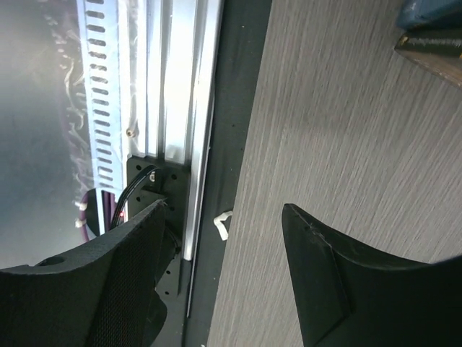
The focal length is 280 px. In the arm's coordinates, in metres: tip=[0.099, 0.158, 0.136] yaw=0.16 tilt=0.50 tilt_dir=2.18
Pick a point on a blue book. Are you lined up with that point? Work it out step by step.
Blue book: pixel (419, 14)
Where the gripper would land: (258, 138)
Error right in the image ≈ 0.100 m
Error up in the image ≈ 0.096 m
Image right, in the arm's axes = (cos(yaw), sin(yaw)) = (cos(0.16), sin(0.16)) = (0.987, 0.159)
Image up, in the arm's axes = (-sin(yaw), cos(yaw)) = (-0.159, 0.987)
Move = error right × image right + error up × image up = 0.100 × (0.987, 0.159) + 0.096 × (-0.159, 0.987) = (0.083, 0.111) m
Goal = tip + move = (0.099, 0.158) + (0.083, 0.111) = (0.182, 0.269) m
Distance to move = √(0.083² + 0.111²) = 0.139 m
Lined up (within 0.02 m)? 0.139 ≥ 0.02, so no
